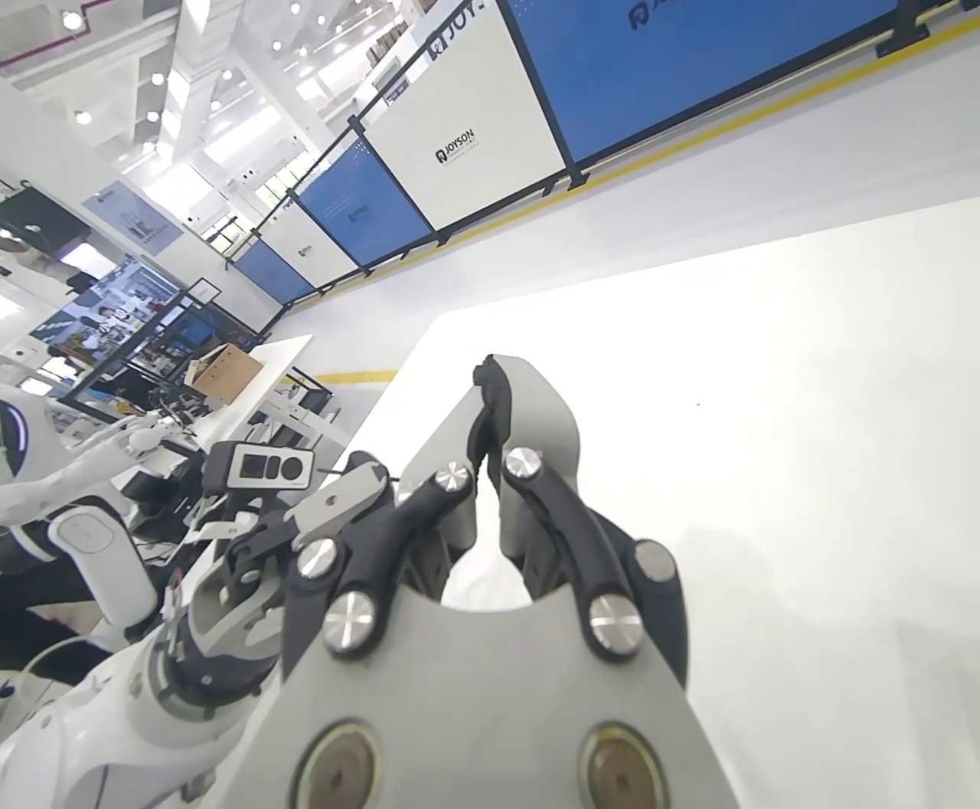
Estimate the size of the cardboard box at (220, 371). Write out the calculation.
True span ~ 22.5 cm
Opposite edges: (205, 395), (237, 347)
Span in the image = sqrt((237 - 205)**2 + (395 - 347)**2) = 58 px
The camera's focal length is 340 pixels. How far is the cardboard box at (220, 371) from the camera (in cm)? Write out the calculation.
Depth = focal length * true span / span in the image = 340 * 22.5 / 58 = 131.9 cm
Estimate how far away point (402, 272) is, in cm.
325.5
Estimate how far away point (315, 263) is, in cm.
397.1
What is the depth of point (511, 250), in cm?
231.3
